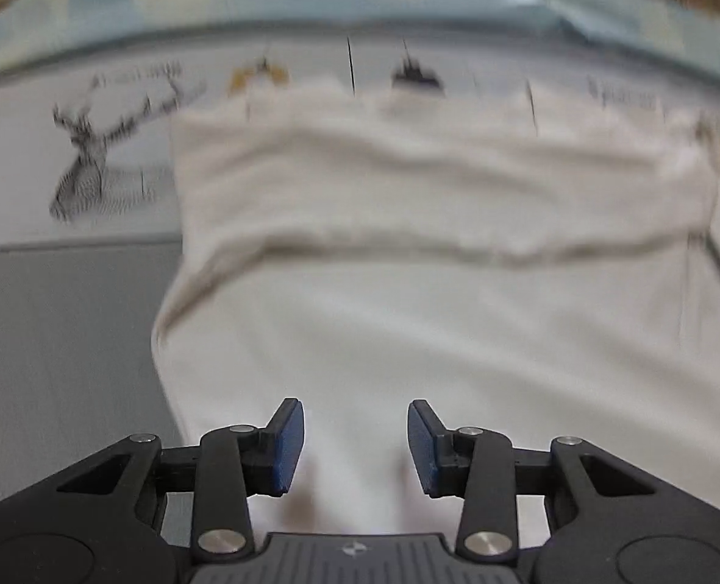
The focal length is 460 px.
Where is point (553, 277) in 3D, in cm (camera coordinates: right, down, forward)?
(13.0, -1.0, 28.9)

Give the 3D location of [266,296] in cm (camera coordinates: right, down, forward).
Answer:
(-5.7, 0.3, 27.3)

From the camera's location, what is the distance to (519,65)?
18.82 inches

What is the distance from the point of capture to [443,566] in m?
0.055

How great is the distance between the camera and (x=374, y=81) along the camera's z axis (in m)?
0.426

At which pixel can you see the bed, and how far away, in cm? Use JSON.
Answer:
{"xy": [5, 332], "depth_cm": 24.8}

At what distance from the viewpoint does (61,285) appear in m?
0.272

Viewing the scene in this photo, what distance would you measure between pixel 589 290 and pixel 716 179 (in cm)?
28.5

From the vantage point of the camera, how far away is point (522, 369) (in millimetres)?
250

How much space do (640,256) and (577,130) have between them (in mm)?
139

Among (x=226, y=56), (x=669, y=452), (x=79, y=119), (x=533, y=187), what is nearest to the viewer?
(x=669, y=452)

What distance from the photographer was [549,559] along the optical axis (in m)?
0.053

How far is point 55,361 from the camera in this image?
240mm

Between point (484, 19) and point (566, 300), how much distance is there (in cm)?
45.8

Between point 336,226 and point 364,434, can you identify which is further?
point 336,226

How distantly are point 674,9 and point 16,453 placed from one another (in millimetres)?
1230

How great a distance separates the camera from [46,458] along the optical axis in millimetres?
206

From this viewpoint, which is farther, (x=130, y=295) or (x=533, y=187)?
(x=533, y=187)
